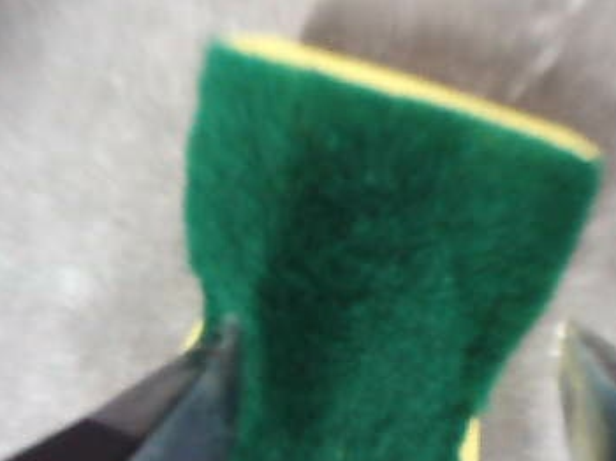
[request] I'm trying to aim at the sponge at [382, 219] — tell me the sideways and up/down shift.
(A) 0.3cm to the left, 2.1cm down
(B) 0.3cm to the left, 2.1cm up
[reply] B
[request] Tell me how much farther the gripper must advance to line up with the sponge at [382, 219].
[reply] 0.6cm
